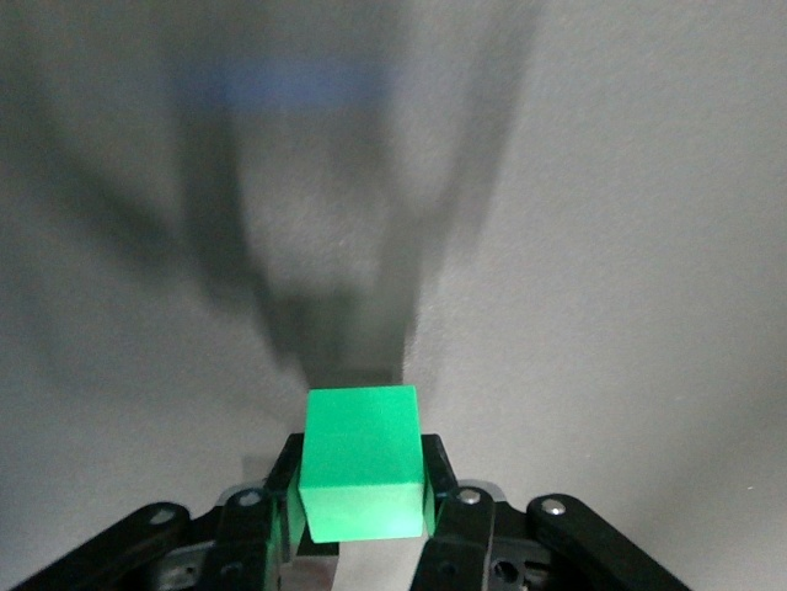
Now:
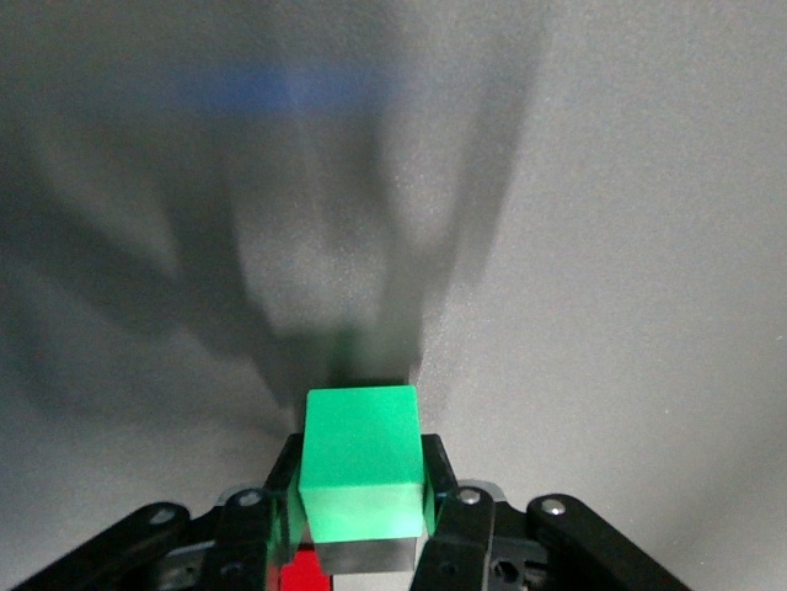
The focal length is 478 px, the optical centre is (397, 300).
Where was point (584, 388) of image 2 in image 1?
[510, 438]
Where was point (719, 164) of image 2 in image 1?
[602, 274]
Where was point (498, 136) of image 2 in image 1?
[418, 255]
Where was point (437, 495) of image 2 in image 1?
on the gripper
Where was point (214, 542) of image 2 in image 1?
on the gripper
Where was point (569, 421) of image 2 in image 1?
[500, 464]
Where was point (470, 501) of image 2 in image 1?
on the gripper
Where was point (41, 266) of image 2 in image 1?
[51, 344]
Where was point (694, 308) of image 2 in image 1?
[596, 377]
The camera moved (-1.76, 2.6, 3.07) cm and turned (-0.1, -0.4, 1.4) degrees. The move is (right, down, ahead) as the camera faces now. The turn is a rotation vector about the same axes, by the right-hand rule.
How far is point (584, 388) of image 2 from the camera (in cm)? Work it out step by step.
In image 1: (510, 438)
Lens distortion: small
Corrected for the turn = (510, 438) rotated by (0.1, 0.4, -1.4) degrees = (517, 434)
Disparity in x = 517 - 584 = -67 px
Pixels from centre = 517 - 397 = 120 px
Depth = (focal length * move right - pixels from centre * move ahead) / disparity = (478 * (-1.76) - 120 * 3.07) / (-67) = (-841.28 - 368.4) / (-67) = -1209.68 / (-67) = 18.1 cm
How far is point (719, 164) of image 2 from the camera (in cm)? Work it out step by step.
In image 1: (602, 274)
Lens distortion: small
Corrected for the turn = (602, 274) rotated by (0.1, 0.4, -1.4) degrees = (605, 268)
Disparity in x = 605 - 719 = -114 px
Pixels from centre = 605 - 397 = 208 px
Depth = (focal length * move right - pixels from centre * move ahead) / disparity = (478 * (-1.76) - 208 * 3.07) / (-114) = (-841.28 - 638.56) / (-114) = -1479.84 / (-114) = 13.0 cm
